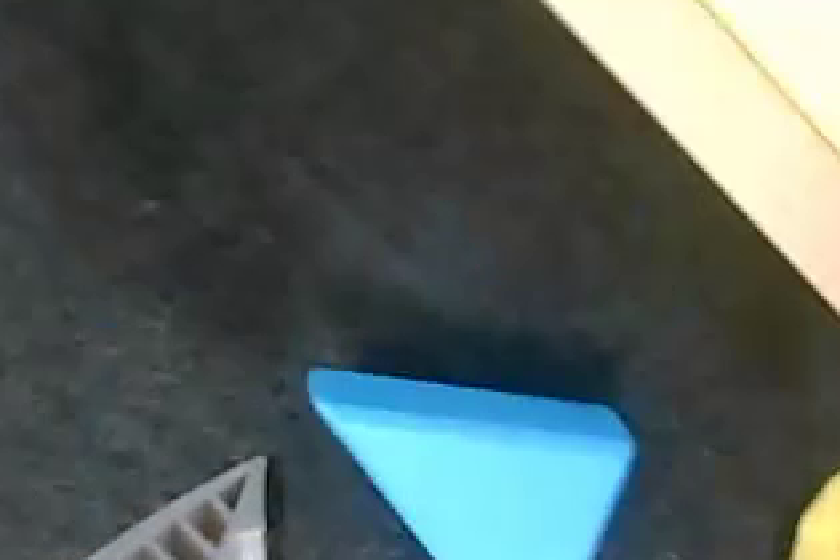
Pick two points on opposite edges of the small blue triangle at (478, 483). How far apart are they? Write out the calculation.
Real size: about 2.3 cm
Edge pixels: (414, 535), (581, 403)
Apparent size = sqrt((581 - 414)^2 + (535 - 403)^2) = 213 px
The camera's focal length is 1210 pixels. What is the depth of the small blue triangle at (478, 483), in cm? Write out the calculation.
Depth = focal length * real size / apparent size = 1210 * 2.3 / 213 = 13.1 cm
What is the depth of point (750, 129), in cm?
11.5
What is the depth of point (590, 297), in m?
0.125
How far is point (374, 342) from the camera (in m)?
0.128
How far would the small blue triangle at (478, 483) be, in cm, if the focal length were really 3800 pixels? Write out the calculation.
Depth = focal length * real size / apparent size = 3800 * 2.3 / 213 = 41.0 cm
